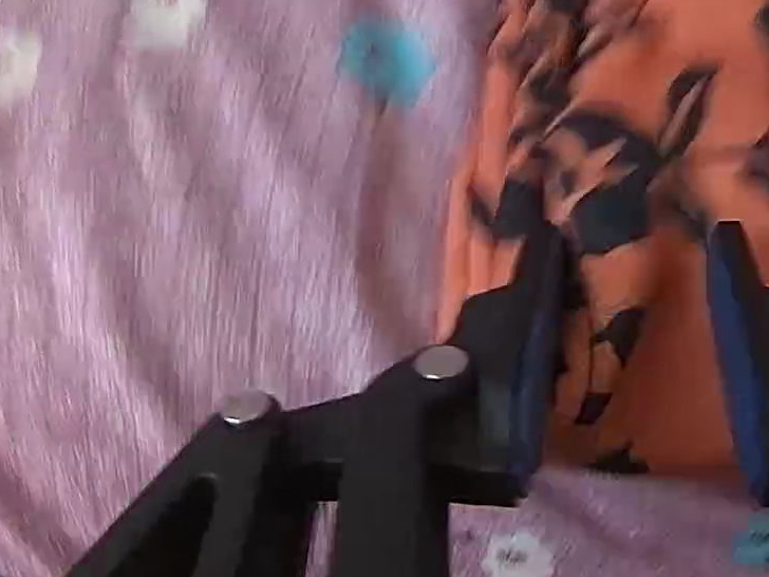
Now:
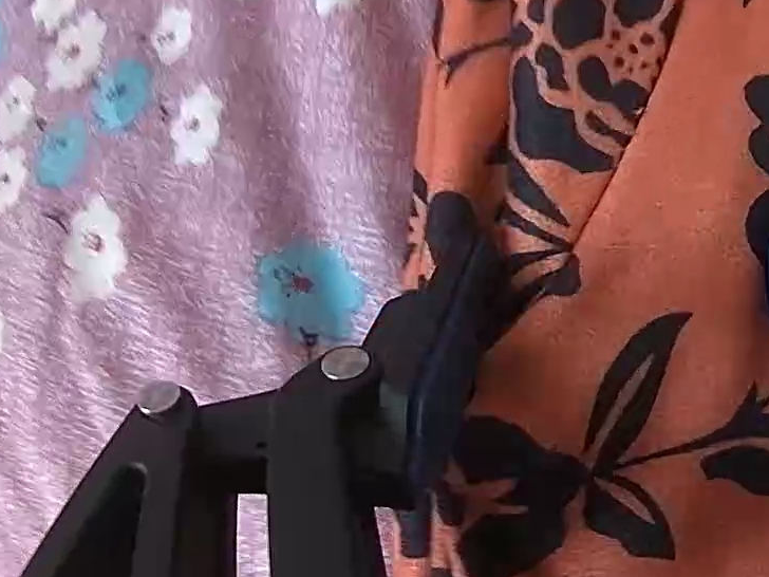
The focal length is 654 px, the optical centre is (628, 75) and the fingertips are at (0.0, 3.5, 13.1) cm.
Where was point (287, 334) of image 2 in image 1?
[363, 93]
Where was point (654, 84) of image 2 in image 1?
out of view
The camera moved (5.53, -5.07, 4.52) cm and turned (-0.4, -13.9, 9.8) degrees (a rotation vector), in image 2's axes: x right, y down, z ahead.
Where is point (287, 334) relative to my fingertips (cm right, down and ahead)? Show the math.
Same point in image 1: (363, 93)
Lens distortion: too large to triangulate
Depth ≈ 13.6 cm
Right of the camera ≈ -8.4 cm
Down from the camera ≈ 6.4 cm
From the fingertips = (right, down, depth) − fingertips = (-8.4, 6.4, 13.6) − (0.0, 3.5, 13.1) = (-8.4, 2.9, 0.5) cm
Between the fingers? no
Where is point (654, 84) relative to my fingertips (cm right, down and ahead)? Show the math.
Same point in image 1: out of view, so can't triangulate
Depth ≈ 14.5 cm
Right of the camera = (x − centre x) × depth / focal length = (654 − 628) × 14.5 / 654 = 0.6 cm
Down from the camera = (y − centre y) × depth / focal length = (84 − 75) × 14.5 / 654 = 0.2 cm
From the fingertips = (right, down, depth) − fingertips = (0.6, 0.2, 14.5) − (0.0, 3.5, 13.1) = (0.6, -3.3, 1.4) cm
Between the fingers? no
